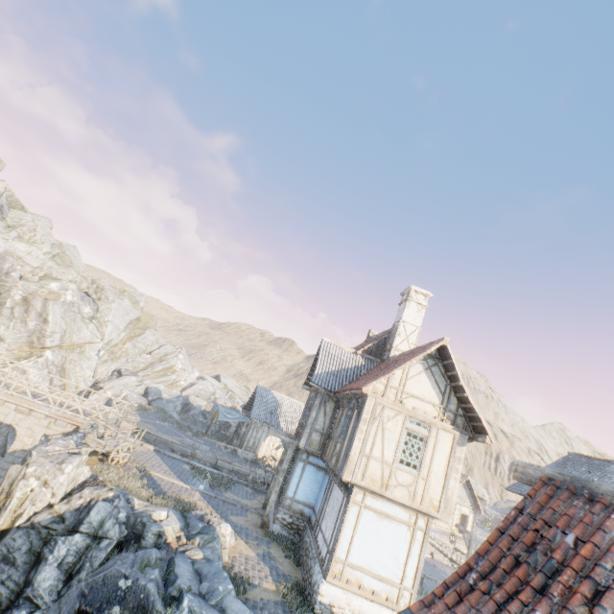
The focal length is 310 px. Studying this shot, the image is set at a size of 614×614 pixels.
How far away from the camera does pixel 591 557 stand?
3.32 m

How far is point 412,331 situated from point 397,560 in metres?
10.9

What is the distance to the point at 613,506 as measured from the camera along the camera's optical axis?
12.2 feet

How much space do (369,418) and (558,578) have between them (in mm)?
8192

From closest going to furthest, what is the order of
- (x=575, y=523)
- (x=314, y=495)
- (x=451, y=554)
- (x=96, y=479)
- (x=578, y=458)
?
(x=575, y=523), (x=96, y=479), (x=314, y=495), (x=578, y=458), (x=451, y=554)

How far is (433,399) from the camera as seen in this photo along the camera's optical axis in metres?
11.9

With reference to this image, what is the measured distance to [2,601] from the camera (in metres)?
8.62

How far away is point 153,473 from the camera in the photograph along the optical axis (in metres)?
15.7

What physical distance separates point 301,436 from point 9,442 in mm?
28939

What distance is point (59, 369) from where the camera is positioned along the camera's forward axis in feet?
108

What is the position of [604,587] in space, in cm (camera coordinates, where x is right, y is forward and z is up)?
(293, 302, -276)

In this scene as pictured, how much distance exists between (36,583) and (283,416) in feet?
74.5

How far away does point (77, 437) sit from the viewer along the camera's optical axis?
1592 cm

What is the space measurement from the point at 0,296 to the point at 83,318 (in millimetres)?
7341

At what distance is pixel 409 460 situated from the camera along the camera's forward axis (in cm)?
1111

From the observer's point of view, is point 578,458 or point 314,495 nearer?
point 314,495

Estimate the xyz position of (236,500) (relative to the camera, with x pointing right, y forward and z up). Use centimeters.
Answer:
(-385, 1678, -1057)

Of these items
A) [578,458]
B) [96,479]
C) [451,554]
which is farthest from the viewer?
[451,554]

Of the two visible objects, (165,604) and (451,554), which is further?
(451,554)

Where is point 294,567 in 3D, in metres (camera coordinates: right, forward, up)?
(-0.51, 12.17, -10.33)

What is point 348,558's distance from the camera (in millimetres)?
10203

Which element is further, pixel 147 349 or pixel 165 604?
pixel 147 349

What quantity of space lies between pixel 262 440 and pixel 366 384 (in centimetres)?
2132
